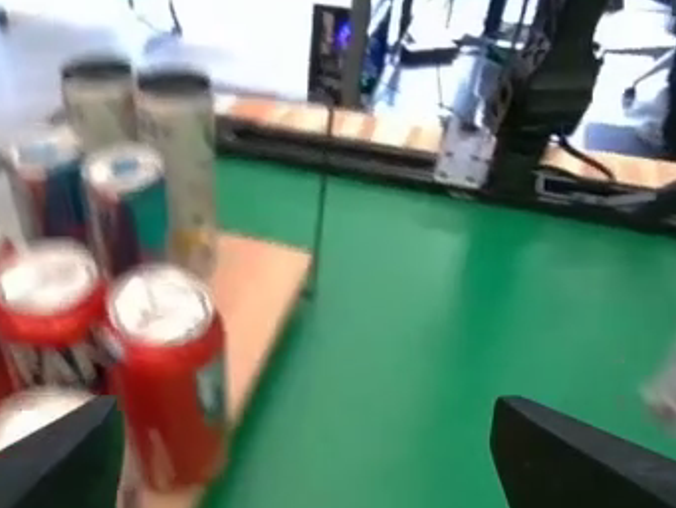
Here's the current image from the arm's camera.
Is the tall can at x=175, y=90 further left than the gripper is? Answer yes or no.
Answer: Yes.
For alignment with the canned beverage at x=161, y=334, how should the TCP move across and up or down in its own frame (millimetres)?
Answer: 54 millimetres left, then 61 millimetres down.
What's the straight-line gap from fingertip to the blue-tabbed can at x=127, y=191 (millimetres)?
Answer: 313 millimetres.
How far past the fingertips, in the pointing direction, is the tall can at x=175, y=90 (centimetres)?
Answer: 39.0 centimetres.
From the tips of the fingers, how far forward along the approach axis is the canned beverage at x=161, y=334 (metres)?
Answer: 0.193 metres.
